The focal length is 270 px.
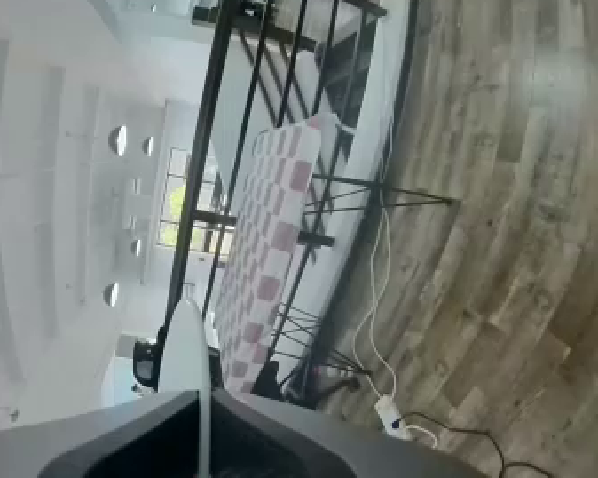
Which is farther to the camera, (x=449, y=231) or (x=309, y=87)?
(x=309, y=87)

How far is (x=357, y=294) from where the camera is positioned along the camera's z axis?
167.0cm

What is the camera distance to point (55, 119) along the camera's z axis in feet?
11.083

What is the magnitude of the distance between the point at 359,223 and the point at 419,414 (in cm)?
105.6

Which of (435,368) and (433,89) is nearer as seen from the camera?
(435,368)

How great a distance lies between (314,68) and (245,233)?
255.6 cm

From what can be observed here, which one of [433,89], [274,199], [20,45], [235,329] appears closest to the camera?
[274,199]

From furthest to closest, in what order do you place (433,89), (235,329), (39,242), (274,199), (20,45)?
(39,242) → (20,45) → (433,89) → (235,329) → (274,199)

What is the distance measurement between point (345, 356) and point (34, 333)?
565.1cm

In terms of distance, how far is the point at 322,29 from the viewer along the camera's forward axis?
273.8 centimetres

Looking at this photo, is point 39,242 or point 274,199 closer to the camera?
point 274,199

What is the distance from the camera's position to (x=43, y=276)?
3613 millimetres

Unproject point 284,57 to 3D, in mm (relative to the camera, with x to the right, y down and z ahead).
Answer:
(-49, -1955, 2725)

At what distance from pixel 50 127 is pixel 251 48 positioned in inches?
149.93

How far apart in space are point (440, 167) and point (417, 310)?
25.99 inches

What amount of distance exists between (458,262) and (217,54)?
1.474 metres

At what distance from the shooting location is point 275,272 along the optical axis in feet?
2.915

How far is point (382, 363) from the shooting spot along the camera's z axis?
1.352 metres

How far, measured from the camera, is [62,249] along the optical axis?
13.979 ft

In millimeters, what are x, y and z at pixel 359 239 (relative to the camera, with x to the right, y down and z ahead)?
(371, -2, 1720)

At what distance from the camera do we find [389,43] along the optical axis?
1552 millimetres

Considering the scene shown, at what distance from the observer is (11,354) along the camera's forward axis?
2.607 metres

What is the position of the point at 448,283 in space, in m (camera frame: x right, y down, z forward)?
(0.644, 0.174, 1.153)
